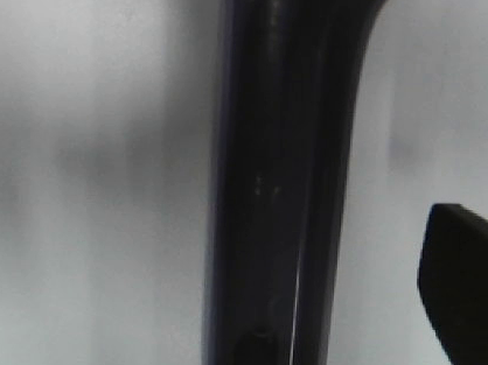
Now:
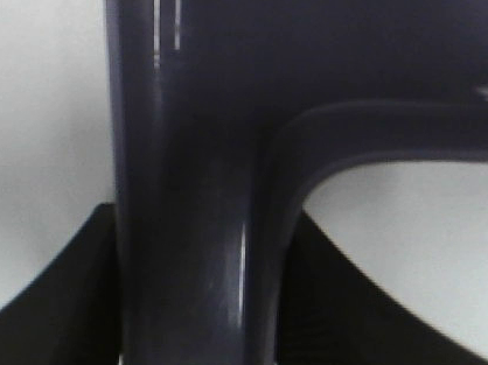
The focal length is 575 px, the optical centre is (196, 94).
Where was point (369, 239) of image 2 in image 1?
[415, 159]
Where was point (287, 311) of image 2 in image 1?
on the gripper
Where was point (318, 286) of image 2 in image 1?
on the gripper
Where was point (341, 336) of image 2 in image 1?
on the gripper
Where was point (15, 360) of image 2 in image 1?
on the gripper
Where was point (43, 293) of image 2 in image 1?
on the gripper
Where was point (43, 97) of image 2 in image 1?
out of view
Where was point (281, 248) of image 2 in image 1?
on the gripper
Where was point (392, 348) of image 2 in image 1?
on the gripper
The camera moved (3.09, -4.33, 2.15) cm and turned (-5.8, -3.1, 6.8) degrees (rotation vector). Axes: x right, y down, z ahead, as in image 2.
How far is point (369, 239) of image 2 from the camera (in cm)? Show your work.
Same point in image 1: (415, 159)
Lens distortion: small
Corrected for the turn = (415, 159) rotated by (5.8, 3.1, -6.8) degrees = (453, 73)
Disparity in y = 73 − 239 = -166 px
Pixels from centre = 73 − 94 = -21 px
Depth = (focal length × move down − pixels from centre × move ahead) / disparity = (575 × (-4.33) − (-21) × 2.15) / (-166) = (-2489.75 − (-45.15)) / (-166) = -2444.6 / (-166) = 14.7 cm
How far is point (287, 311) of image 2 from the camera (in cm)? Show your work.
Same point in image 1: it moves with the camera, so can't triangulate
Depth ≈ 10.0 cm
